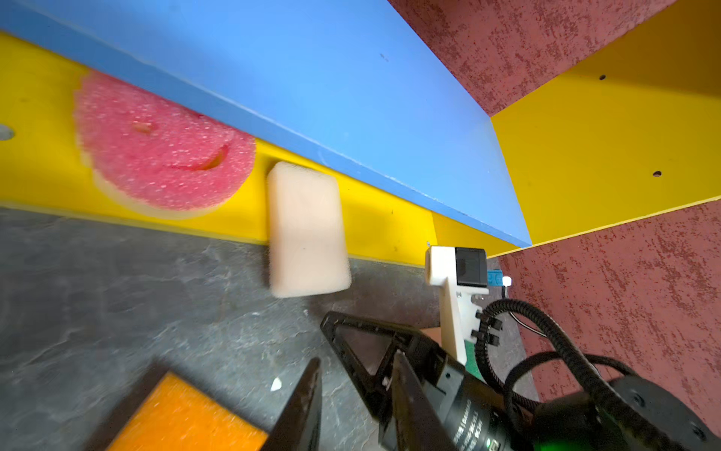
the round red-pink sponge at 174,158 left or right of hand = left
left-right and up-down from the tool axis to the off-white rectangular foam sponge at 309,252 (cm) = 4.1 left, 3.3 down
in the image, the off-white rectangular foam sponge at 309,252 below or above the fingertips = above
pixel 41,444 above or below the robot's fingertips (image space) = below
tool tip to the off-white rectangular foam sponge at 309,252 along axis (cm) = 12.8
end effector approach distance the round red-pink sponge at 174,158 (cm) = 10.2
